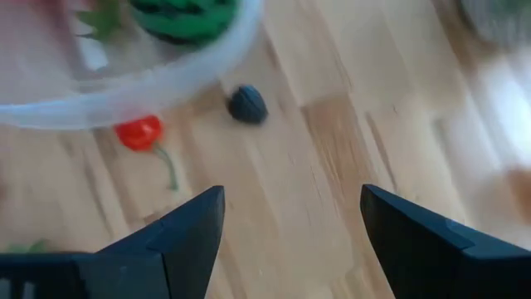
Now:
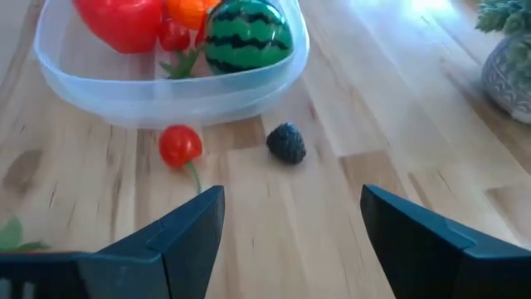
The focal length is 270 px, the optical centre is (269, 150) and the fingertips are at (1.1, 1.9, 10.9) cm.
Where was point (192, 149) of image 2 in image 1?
[154, 132]
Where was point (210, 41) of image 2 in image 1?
[140, 8]
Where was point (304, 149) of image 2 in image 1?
[265, 108]
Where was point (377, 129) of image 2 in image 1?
[339, 65]
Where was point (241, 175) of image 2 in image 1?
[207, 144]
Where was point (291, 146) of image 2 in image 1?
[252, 110]
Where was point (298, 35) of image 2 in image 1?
out of view
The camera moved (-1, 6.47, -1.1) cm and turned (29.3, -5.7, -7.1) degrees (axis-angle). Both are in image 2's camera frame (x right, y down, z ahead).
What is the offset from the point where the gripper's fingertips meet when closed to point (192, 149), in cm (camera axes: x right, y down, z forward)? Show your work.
Same point in image 1: (154, 132)
Lens distortion: small
Without the rotation = (154, 132) rotated by (-29.3, 5.7, 7.1) degrees = (171, 262)
Shift in y = 262 - 149 = 113 px
Pixels from centre = 262 - 150 = 112 px
Depth = (focal length · move down - pixels from centre · move ahead) / shift = (270 · 6.47 - 112 · (-1.1)) / 113 = (1746.9 - (-123.2)) / 113 = 1870.1 / 113 = 16.5 cm
Right of the camera = (x - centre x) · depth / focal length = (192 - 269) · 16.5 / 270 = -4.7 cm
Down from the camera = (y - centre y) · depth / focal length = (149 - 150) · 16.5 / 270 = -0.1 cm
Offset = (right, down, depth) - fingertips = (-4.7, -0.1, 16.5) - (1.1, 1.9, 10.9) = (-5.8, -2.0, 5.6) cm
Between the fingers? no
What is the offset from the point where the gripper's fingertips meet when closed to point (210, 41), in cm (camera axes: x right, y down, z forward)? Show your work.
Same point in image 1: (140, 8)
Lens distortion: small
Without the rotation = (140, 8) rotated by (-29.3, 5.7, 7.1) degrees = (193, 149)
Shift in y = 149 - 41 = 108 px
Pixels from centre = 149 - 150 = -1 px
Depth = (focal length · move down - pixels from centre · move ahead) / shift = (270 · 6.47 - (-1) · (-1.1)) / 108 = (1746.9 - 1.1) / 108 = 1745.8 / 108 = 16.2 cm
Right of the camera = (x - centre x) · depth / focal length = (210 - 269) · 16.2 / 270 = -3.5 cm
Down from the camera = (y - centre y) · depth / focal length = (41 - 150) · 16.2 / 270 = -6.5 cm
Offset = (right, down, depth) - fingertips = (-3.5, -6.5, 16.2) - (1.1, 1.9, 10.9) = (-4.6, -8.4, 5.3) cm
Between the fingers? no
